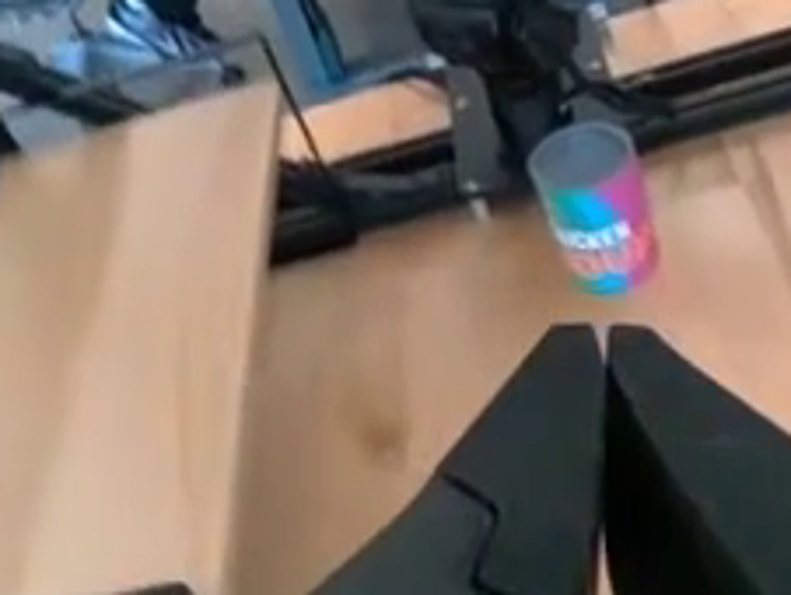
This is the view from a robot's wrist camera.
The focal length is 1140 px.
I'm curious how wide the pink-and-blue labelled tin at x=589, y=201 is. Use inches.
2.4 in
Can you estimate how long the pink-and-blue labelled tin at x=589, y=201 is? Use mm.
106 mm
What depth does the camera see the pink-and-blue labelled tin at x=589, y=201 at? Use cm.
67.5 cm
